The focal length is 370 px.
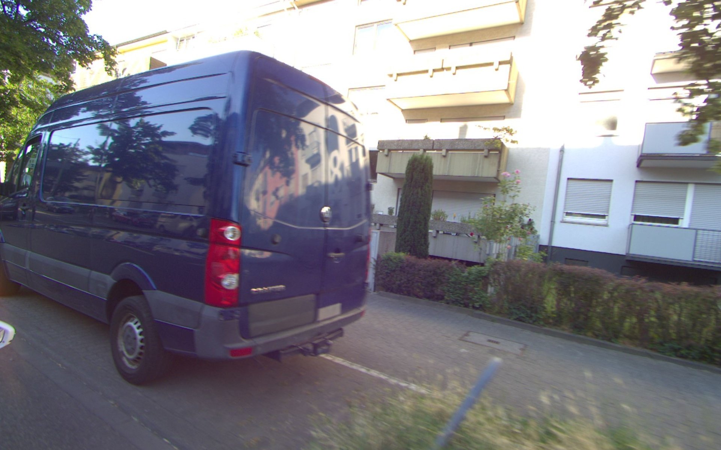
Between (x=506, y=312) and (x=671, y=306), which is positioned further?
(x=506, y=312)

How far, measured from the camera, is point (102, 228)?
10.8 ft

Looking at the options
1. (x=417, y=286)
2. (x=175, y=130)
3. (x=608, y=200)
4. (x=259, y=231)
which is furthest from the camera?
(x=608, y=200)

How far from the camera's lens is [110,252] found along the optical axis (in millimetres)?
3133

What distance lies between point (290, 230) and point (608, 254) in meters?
12.2

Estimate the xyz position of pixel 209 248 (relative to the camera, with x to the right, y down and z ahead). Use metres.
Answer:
(-1.03, 0.09, 2.49)

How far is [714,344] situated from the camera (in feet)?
16.0

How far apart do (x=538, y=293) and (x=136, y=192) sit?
5611 mm

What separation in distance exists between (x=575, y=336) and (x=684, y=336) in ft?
4.19

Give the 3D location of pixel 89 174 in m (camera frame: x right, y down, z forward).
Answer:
(-2.58, -0.56, 3.51)

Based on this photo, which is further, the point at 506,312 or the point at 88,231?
the point at 506,312

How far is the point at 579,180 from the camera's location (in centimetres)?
1227

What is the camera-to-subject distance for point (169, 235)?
273 cm

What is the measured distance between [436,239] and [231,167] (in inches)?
438

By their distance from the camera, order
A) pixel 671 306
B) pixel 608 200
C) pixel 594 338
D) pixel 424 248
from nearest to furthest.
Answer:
pixel 671 306, pixel 594 338, pixel 424 248, pixel 608 200

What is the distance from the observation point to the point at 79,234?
3477 millimetres

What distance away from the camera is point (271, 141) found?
2648 mm

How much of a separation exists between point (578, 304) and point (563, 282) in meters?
0.36

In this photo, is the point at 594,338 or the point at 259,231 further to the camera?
the point at 594,338

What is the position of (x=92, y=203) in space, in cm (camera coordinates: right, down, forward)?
(-250, -28, 343)

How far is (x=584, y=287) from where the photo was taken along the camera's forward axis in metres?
5.47

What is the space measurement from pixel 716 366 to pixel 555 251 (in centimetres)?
790

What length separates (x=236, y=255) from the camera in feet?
8.32
